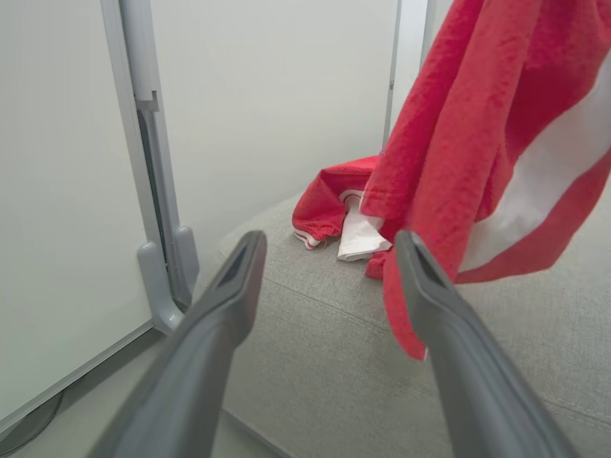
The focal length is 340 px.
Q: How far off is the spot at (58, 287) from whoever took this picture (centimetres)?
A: about 54.3 centimeters
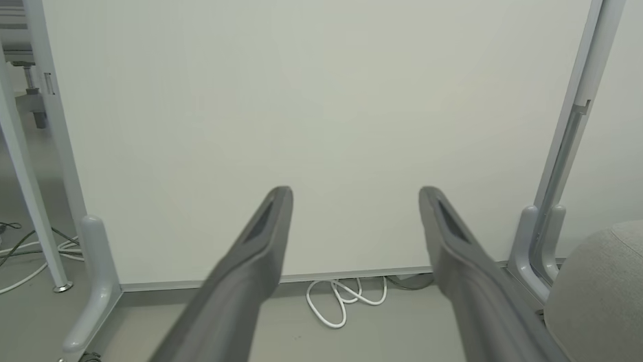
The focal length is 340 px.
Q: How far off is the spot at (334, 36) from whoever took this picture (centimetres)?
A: about 58.0 centimeters
